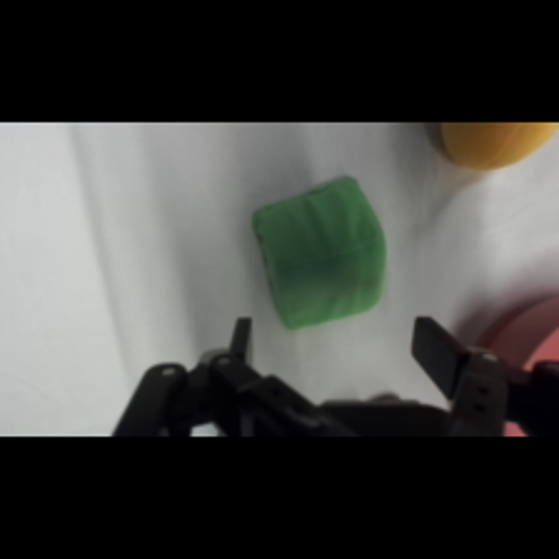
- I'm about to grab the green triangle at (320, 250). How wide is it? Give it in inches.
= 3.1
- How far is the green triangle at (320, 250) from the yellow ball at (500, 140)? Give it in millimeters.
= 123
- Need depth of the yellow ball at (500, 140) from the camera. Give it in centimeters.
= 17.9
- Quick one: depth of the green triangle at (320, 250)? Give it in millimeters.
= 197
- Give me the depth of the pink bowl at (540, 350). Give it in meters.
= 0.187
